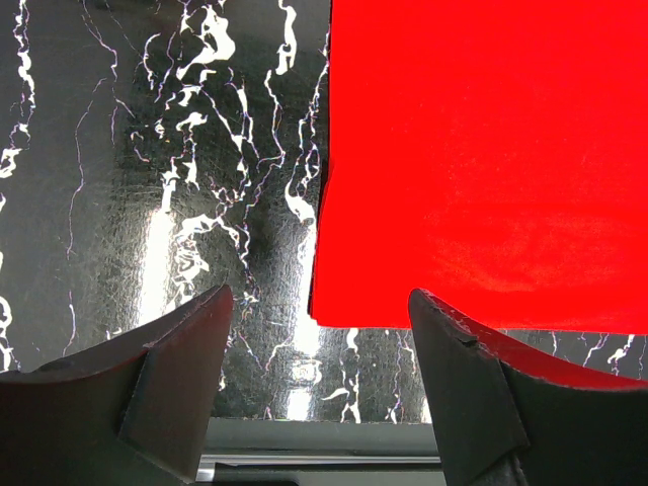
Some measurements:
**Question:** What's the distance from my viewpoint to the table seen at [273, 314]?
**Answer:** 31.7 cm

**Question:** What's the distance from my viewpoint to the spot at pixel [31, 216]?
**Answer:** 27.4 cm

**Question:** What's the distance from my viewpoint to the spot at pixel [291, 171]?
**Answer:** 31.1 cm

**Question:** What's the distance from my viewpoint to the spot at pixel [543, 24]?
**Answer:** 34.4 cm

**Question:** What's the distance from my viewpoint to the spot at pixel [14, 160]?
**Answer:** 26.9 cm

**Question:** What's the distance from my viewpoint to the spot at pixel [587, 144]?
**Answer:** 36.4 cm

